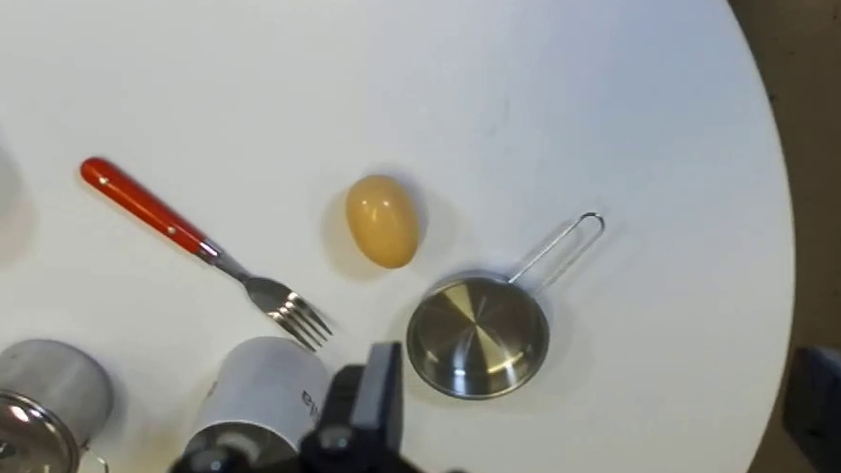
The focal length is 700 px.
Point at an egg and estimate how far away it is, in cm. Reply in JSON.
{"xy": [384, 221], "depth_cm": 43.3}
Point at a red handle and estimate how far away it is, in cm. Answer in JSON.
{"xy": [106, 177], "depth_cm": 44.5}
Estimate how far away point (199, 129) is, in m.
0.442
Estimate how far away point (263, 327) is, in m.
0.509
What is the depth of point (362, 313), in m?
0.504
